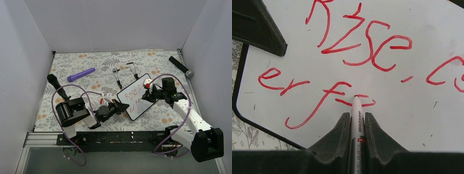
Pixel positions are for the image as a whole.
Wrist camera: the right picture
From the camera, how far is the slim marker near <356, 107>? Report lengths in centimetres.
15.2 cm
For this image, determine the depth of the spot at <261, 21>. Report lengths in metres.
0.170 m
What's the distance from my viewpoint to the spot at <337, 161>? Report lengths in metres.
0.065 m
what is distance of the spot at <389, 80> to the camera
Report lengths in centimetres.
16.7 cm
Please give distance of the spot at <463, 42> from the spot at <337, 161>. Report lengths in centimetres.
13.8 cm
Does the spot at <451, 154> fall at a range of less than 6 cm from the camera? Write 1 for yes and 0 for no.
1
